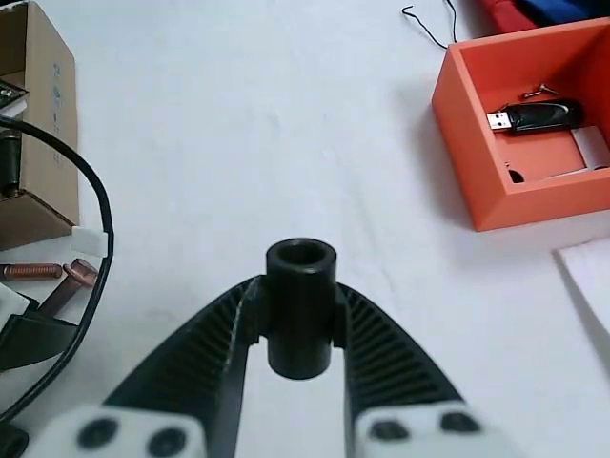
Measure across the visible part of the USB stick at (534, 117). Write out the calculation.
Physical span ≈ 2.0 cm
Endpoints: (533, 102), (536, 132)
Span in the image = sqrt((536 - 533)^2 + (132 - 102)^2) = 30 px
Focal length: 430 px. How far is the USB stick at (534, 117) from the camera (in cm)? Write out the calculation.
Depth = focal length * physical span / span in the image = 430 * 2.0 / 30 = 28.7 cm
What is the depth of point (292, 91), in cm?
30.6
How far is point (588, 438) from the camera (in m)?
0.212
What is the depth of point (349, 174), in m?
0.278
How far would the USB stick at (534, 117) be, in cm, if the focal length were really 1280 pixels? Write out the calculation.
Depth = focal length * physical span / span in the image = 1280 * 2.0 / 30 = 85.3 cm
